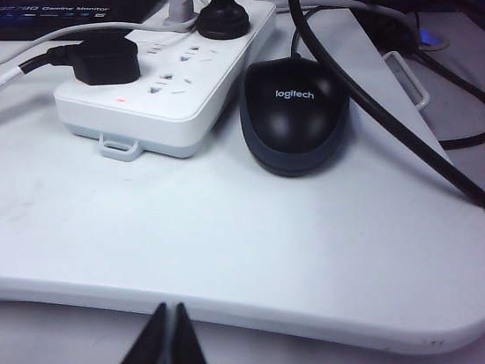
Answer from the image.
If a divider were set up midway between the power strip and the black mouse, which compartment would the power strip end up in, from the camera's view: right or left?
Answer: left
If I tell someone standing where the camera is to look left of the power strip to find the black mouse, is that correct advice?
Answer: no
